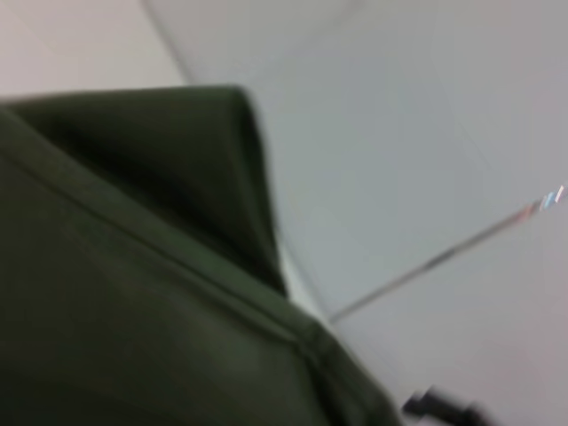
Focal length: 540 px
### The spot at x=445, y=189 — depth? In millimetres, please. Leave out the unit.
661

### Compute the depth of the spot at x=95, y=77 in camera coordinates. In millimetres, please. Leave out the unit.
587

### is the spot at x=531, y=62 more distant from the lens than the spot at x=283, y=212
True or false?
false

